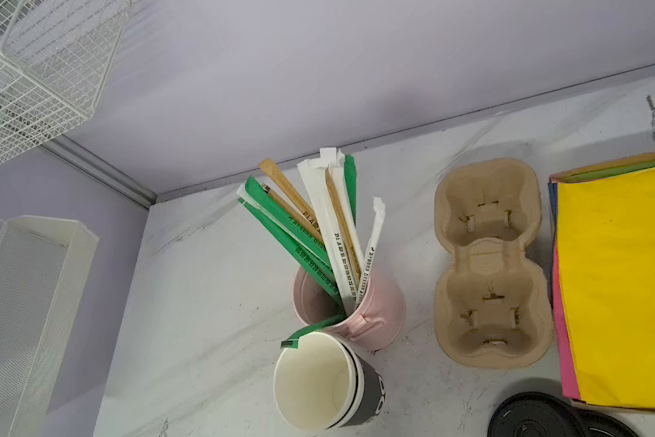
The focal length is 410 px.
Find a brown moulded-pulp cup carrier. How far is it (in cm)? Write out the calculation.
Pixel: (492, 307)
Edge pixels: (477, 163), (498, 368)
Span in pixels = √((498 - 477)² + (368 - 163)²) = 206 px
Actual span ≈ 21.0 cm
Distance from the camera = focal length · actual span / span in pixels = 410 · 21.0 / 206 = 41.8 cm
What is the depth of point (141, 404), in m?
0.68
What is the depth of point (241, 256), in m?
0.67
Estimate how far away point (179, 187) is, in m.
0.86
